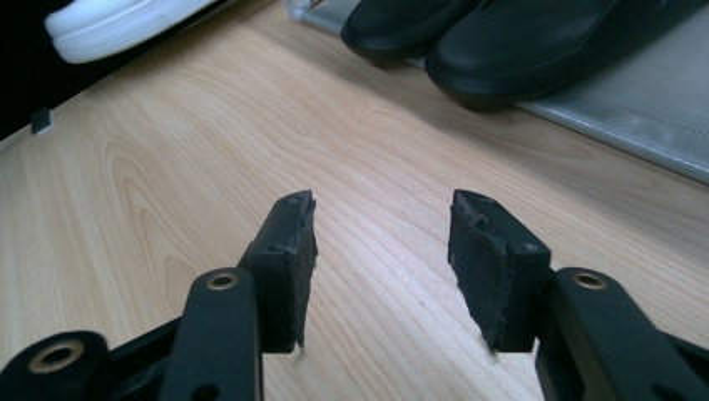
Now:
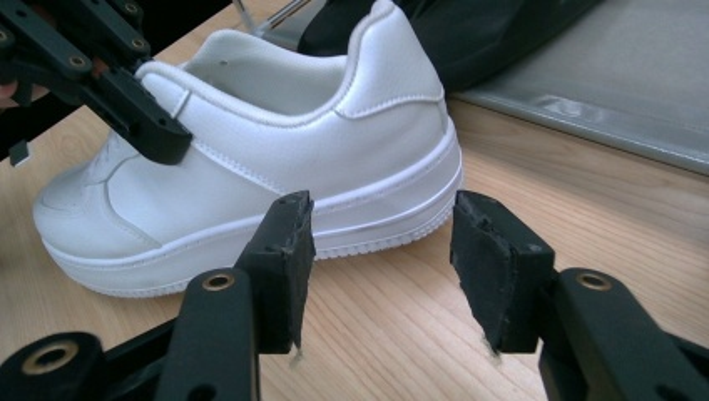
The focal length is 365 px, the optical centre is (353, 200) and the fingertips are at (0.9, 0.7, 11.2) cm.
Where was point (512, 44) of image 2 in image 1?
[597, 49]
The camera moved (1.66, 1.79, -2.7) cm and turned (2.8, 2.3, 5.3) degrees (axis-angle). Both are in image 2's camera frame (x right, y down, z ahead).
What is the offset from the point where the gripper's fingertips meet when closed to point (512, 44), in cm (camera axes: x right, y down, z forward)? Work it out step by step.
In image 1: (597, 49)
Lens distortion: small
Corrected for the turn = (597, 49) rotated by (-2.8, -2.3, -5.3) degrees = (558, 53)
Disparity in x = 558 − 512 = 46 px
Pixels from centre = 558 − 353 = 205 px
Depth = (focal length × move right − pixels from centre × move ahead) ÷ disparity = (365 × 1.66 − 205 × (-2.7)) ÷ 46 = (605.9 − (-553.5)) ÷ 46 = 1159.4 ÷ 46 = 25.2 cm
Right of the camera ≈ 11.1 cm
Down from the camera ≈ -10.9 cm
Offset = (right, down, depth) − fingertips = (11.1, -10.9, 25.2) − (0.9, 0.7, 11.2) = (10.2, -11.6, 14.0) cm
Would closing now pinch that exact spot? no
